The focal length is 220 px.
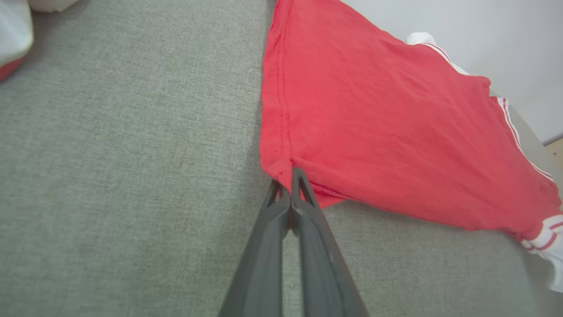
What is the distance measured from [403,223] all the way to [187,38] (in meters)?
0.22

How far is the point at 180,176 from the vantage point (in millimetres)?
115

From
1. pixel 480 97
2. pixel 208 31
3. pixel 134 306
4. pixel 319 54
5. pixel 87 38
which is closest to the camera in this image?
pixel 134 306

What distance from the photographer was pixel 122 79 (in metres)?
0.13

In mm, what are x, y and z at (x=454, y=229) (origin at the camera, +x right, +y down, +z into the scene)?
(153, 55, 184)

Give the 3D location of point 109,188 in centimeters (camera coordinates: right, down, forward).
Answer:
(-8.5, 1.0, 10.2)

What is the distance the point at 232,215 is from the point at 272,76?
111 millimetres

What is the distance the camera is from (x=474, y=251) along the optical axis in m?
0.18

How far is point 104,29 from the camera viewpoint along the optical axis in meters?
0.14

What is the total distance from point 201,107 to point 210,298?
0.11m

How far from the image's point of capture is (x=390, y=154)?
18.3 centimetres

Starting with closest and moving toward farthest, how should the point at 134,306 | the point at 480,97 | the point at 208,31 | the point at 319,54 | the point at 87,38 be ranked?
the point at 134,306 < the point at 87,38 < the point at 208,31 < the point at 319,54 < the point at 480,97

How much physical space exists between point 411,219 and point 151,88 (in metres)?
0.21

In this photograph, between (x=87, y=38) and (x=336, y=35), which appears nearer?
(x=87, y=38)

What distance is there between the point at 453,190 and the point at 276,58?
0.20 m

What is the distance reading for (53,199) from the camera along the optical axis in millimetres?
92

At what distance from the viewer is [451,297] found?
153 millimetres

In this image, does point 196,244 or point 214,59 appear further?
point 214,59

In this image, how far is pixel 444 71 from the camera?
11.37 inches

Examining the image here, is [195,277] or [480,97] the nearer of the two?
[195,277]

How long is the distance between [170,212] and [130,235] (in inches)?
0.77

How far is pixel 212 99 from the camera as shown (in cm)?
14.2

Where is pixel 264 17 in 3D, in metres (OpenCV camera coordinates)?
(-0.018, -0.153, 0.213)
